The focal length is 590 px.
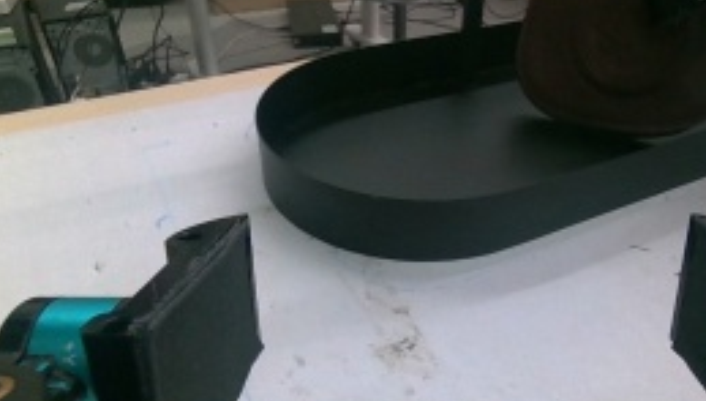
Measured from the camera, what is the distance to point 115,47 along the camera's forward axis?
1.511 m

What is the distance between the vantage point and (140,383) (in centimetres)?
6.7

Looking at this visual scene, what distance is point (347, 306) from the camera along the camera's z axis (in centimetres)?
21.7

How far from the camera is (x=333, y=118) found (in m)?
0.331

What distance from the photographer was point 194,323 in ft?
0.253

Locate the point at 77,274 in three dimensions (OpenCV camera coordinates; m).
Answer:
(-0.106, 0.029, 0.239)

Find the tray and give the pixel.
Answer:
(382, 192)

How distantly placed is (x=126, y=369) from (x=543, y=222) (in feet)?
0.670

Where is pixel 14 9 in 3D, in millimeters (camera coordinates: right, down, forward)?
(-715, -404, 1373)

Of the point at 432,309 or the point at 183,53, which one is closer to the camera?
the point at 432,309

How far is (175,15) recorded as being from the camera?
2.441 m

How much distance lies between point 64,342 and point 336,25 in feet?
7.516

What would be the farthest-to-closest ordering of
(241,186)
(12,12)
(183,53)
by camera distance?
(183,53)
(12,12)
(241,186)

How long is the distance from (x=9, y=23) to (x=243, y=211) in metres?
1.298

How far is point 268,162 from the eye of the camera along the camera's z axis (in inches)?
10.20

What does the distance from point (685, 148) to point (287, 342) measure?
19.8cm

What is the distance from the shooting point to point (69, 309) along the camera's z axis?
8.1cm

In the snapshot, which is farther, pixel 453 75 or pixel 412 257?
pixel 453 75
